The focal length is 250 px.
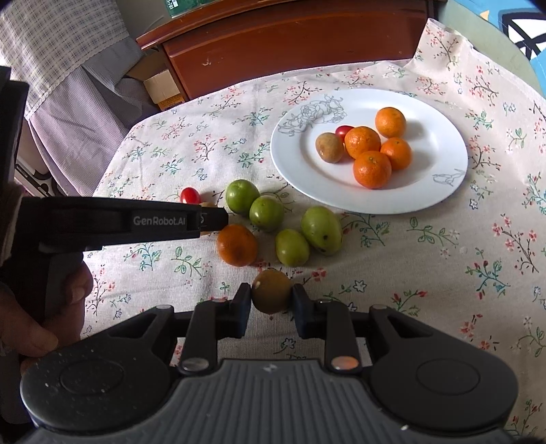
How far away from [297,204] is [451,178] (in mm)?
142

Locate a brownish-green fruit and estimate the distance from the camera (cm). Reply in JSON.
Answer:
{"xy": [271, 289], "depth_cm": 13.2}

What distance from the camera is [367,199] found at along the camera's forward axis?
0.190 metres

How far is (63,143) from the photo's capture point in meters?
0.464

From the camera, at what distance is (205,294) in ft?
0.626

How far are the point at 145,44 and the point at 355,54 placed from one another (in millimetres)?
341

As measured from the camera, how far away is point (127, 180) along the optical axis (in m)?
0.325

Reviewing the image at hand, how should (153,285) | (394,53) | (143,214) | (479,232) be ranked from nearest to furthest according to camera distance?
(143,214) < (479,232) < (153,285) < (394,53)

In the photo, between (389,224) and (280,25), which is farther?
(280,25)

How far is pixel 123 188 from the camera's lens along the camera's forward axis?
1.042ft

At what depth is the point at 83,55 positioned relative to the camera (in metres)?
0.358

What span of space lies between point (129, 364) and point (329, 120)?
29.2 cm

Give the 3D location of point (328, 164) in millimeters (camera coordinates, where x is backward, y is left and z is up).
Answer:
(-232, -56, 61)

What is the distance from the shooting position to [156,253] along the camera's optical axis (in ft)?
0.756

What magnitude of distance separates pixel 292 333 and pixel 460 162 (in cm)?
20.9

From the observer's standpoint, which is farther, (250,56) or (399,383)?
(250,56)

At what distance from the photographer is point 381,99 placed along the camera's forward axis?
265 millimetres

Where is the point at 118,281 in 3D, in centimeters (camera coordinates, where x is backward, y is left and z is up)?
(-22.3, 15.3, -5.3)

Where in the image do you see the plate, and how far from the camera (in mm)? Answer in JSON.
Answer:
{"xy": [283, 150], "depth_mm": 244}
